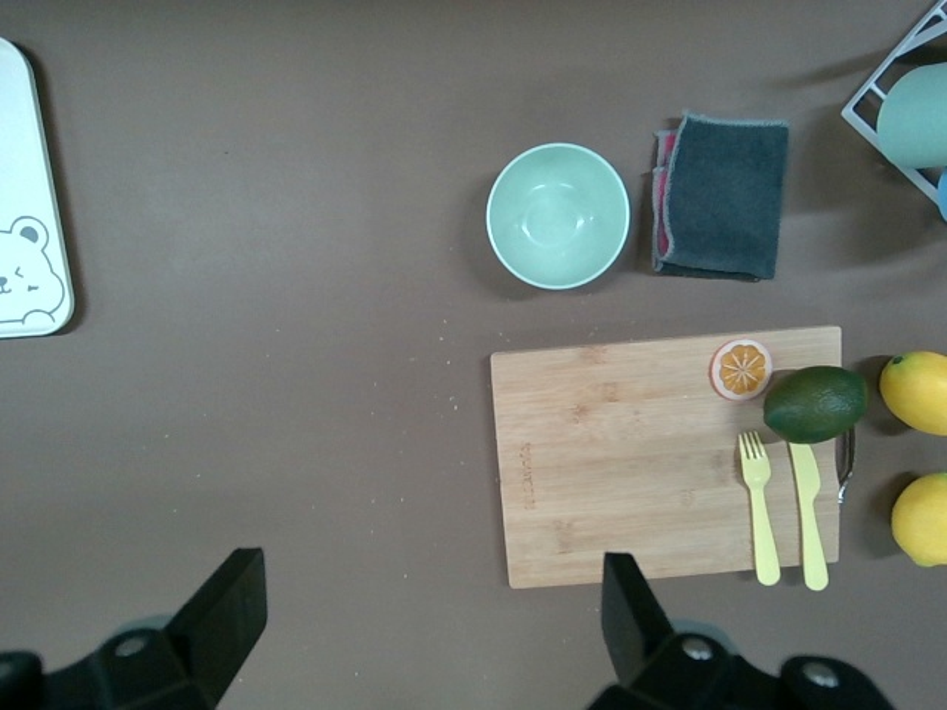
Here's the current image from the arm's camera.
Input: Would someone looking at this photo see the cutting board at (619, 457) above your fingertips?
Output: Yes
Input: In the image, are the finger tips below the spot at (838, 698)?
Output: No
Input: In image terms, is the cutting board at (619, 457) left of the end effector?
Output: No
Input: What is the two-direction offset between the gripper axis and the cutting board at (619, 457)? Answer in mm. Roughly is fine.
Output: right 150, then down 80
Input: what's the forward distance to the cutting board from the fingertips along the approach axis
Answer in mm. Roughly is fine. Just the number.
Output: 374
